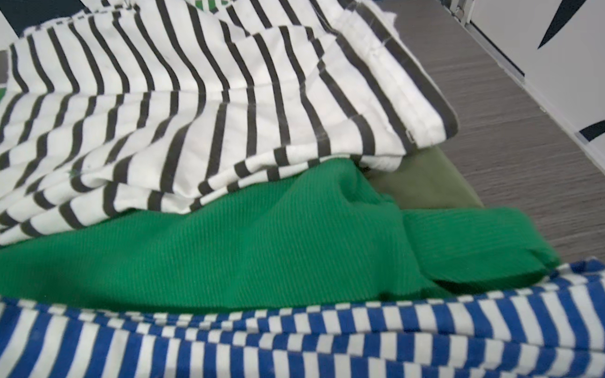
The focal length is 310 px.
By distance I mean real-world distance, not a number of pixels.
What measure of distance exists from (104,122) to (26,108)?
6.8 cm

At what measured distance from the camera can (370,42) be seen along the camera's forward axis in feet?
0.56

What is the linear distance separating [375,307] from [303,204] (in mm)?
43

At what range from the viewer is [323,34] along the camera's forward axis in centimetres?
21.9

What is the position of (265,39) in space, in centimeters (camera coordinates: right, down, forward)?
(-2.5, -9.3, 22.6)

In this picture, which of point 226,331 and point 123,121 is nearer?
point 226,331

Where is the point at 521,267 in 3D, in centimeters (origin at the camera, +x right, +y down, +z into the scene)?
(8.0, 2.7, 10.8)

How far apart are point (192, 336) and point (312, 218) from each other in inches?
2.21

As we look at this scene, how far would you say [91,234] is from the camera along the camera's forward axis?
0.14m

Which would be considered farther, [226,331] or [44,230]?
[44,230]

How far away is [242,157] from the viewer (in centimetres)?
16.3

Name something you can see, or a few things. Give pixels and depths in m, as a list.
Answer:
- black-and-white striped garment [193,112]: 0.204 m
- blue-and-white striped garment [315,355]: 0.098 m

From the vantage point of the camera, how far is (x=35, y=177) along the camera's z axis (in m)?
0.17

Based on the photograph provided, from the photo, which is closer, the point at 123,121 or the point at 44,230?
the point at 44,230

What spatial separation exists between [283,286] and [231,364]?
0.095 ft

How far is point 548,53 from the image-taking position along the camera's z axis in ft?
1.03

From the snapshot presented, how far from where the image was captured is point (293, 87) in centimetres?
21.0

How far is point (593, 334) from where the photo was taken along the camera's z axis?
0.09 m
